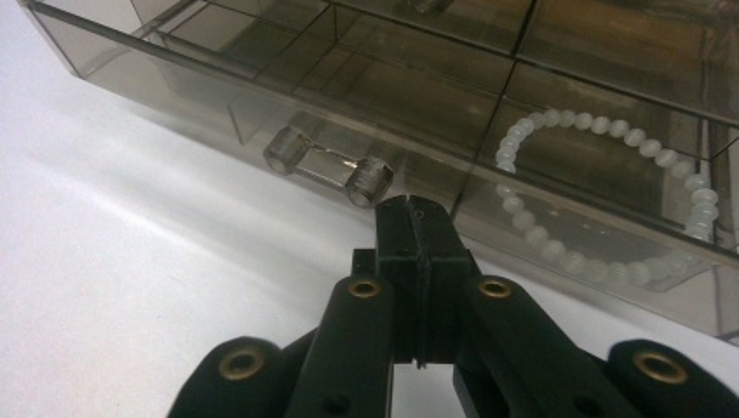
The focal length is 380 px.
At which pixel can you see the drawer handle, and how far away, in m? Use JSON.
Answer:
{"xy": [328, 166], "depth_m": 0.102}

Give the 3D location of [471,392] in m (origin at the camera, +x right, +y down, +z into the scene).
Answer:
(0.018, 0.032, 0.065)

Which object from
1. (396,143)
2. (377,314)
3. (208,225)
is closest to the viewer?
(377,314)

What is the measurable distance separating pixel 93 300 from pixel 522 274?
156 mm

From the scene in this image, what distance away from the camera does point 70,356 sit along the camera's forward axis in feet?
0.411

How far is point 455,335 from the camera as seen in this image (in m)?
0.074

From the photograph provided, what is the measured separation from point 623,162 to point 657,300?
0.079m

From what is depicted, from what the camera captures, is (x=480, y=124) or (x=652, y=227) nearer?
(x=652, y=227)

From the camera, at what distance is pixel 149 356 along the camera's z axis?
0.126m

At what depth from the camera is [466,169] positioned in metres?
0.085

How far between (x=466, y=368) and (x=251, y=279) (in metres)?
0.094

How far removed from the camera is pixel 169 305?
0.135 metres

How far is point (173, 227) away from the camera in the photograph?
152 mm

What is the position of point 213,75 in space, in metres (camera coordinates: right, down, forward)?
(-0.041, -0.035, 0.100)

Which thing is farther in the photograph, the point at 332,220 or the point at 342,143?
the point at 332,220

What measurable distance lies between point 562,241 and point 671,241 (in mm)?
20

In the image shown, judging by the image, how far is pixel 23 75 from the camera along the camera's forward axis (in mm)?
198

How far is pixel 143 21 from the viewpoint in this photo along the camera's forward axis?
0.164m
